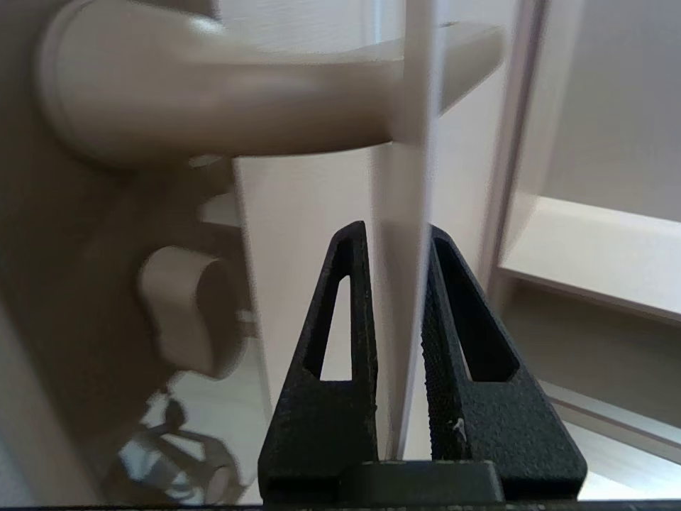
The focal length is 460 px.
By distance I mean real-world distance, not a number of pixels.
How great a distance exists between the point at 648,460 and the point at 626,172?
68.6 cm

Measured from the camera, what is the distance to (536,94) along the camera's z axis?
899mm

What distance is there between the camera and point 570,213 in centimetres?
121.6

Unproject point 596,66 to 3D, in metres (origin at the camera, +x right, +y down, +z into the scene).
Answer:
(0.594, -0.438, 1.051)

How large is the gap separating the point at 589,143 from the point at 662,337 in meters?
0.597

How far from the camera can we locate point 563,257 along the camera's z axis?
3.573 feet

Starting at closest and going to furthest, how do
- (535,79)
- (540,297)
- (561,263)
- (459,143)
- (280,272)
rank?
(280,272)
(459,143)
(535,79)
(561,263)
(540,297)

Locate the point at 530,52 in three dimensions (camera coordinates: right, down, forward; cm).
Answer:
(32.3, -34.2, 77.1)

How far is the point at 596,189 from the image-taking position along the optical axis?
118.2 cm

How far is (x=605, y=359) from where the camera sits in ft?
3.994

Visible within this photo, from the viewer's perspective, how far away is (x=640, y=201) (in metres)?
1.148

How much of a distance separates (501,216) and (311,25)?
81.5 cm

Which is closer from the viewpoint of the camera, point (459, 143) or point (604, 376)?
point (459, 143)

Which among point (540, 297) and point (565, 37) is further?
point (540, 297)

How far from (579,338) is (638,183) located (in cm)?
44.7

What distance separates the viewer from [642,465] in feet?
3.300

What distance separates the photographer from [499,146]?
2.853 feet
